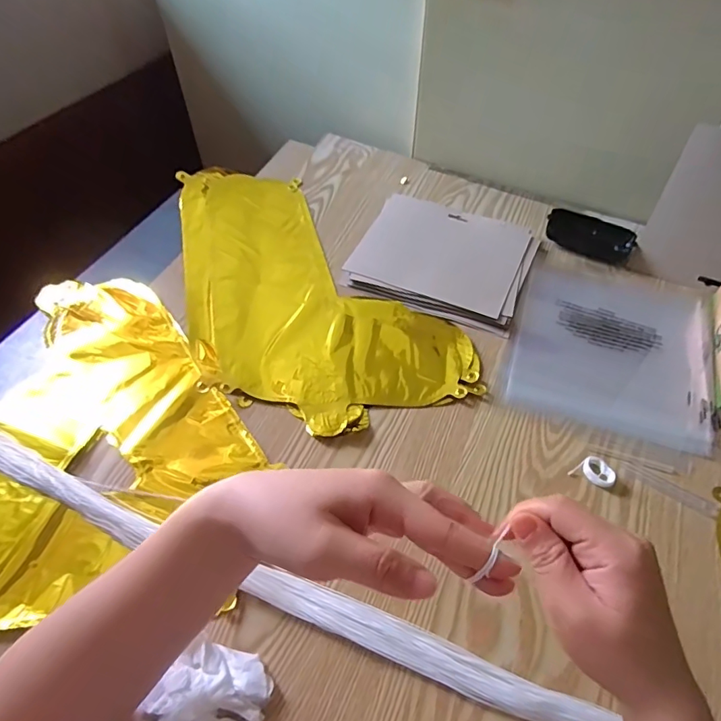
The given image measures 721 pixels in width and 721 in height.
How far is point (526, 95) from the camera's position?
25.95 inches

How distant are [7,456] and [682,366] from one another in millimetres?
668

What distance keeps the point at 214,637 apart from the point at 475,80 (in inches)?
27.38

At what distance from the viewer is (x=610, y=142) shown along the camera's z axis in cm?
66.4

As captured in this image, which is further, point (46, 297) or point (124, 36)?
point (124, 36)

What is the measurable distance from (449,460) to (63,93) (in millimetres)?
1038

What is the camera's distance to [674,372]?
51.6 cm

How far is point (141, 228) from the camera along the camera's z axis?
687 millimetres

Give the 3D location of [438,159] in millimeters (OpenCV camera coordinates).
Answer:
(118, -295, 755)

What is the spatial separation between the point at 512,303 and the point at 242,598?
0.42 metres

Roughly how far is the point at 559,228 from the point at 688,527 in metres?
0.40

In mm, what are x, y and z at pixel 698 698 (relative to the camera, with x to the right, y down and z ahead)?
(160, 159, 208)

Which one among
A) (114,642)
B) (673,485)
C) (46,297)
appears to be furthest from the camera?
(46,297)

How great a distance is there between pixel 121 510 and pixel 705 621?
1.590 ft

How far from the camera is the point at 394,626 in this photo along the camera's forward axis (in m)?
0.35

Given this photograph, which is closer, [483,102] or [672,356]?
[672,356]

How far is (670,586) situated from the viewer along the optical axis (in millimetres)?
380

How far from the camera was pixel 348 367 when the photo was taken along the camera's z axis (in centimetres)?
51.7

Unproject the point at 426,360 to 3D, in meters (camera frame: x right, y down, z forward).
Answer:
(0.071, 0.001, 0.522)

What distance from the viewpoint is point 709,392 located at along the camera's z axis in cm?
50.0

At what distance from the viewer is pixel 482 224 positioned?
2.211ft

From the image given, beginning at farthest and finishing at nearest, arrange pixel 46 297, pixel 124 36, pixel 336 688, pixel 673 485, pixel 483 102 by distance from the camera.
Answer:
pixel 124 36 → pixel 483 102 → pixel 46 297 → pixel 673 485 → pixel 336 688

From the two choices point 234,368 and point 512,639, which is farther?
point 234,368
